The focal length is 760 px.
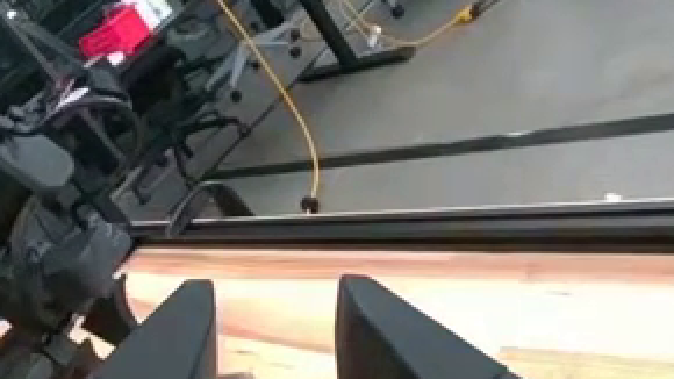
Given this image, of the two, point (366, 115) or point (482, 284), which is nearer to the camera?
point (482, 284)

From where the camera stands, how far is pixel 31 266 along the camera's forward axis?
52.8cm

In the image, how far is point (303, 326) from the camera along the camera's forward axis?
54.5cm

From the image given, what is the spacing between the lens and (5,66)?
12.020 ft

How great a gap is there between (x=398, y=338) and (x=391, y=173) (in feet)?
8.652

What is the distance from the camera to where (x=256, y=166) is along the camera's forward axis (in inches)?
137.46

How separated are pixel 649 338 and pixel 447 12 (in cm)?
349.0

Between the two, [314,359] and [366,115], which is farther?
[366,115]

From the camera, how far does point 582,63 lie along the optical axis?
263.9cm

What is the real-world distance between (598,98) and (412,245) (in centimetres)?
201.6

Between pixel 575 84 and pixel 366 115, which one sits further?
pixel 366 115

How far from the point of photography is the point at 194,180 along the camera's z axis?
381.8cm

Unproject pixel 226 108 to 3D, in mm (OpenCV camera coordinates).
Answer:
(-603, -439, 4021)

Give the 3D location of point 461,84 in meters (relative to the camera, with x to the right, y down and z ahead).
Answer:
(0.460, -0.403, 3.019)

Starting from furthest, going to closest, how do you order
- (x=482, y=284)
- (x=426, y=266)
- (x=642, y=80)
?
(x=642, y=80) → (x=426, y=266) → (x=482, y=284)

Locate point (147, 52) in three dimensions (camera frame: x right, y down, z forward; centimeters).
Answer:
(-70.8, -51.2, 272.6)

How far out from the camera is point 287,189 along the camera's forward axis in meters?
3.091

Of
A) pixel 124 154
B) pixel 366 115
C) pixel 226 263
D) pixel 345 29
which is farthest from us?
pixel 345 29

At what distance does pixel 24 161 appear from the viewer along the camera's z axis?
50.2 cm

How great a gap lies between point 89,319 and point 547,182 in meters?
1.761

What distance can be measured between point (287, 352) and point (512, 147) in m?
1.996

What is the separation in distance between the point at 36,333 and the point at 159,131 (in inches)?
131.20

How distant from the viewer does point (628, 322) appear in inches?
15.73
